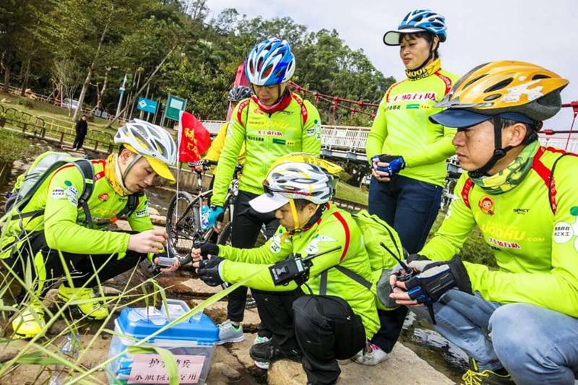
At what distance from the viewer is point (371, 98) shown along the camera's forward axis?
234 ft

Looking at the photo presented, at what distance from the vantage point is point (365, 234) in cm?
277

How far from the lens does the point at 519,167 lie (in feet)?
7.08

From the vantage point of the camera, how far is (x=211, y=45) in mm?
56031

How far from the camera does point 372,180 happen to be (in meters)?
3.51

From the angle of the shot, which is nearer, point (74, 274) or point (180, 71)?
point (74, 274)

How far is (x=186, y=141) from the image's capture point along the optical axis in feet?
22.4

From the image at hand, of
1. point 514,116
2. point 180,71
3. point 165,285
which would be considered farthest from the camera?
point 180,71

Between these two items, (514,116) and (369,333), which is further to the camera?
(369,333)

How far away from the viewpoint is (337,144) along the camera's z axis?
86.1ft

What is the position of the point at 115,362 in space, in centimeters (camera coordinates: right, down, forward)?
(-88, 86, 213)

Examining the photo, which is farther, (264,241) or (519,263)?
(264,241)

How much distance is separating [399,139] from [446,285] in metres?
1.68

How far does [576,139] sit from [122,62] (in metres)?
34.8

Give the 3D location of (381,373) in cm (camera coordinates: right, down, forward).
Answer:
(65, 127, 293)

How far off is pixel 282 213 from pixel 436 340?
100 inches

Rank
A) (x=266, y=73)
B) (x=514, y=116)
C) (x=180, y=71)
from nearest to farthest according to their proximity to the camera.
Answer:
(x=514, y=116)
(x=266, y=73)
(x=180, y=71)

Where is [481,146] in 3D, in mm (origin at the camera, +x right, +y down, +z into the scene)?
(1030, -247, 2238)

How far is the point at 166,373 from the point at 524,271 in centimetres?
204

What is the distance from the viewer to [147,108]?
4025 centimetres

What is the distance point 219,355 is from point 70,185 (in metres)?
1.51

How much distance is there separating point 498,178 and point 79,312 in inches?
119

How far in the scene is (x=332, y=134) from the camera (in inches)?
1058
